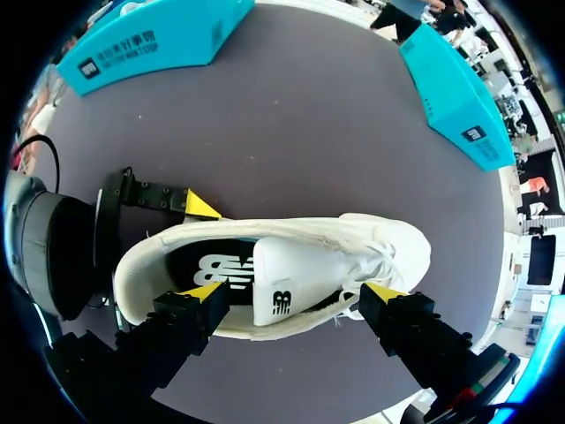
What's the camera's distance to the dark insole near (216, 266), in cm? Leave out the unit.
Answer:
13.8
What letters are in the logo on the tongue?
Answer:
NB
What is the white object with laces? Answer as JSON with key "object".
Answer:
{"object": "shoe"}
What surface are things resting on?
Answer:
A dark grey tabletop
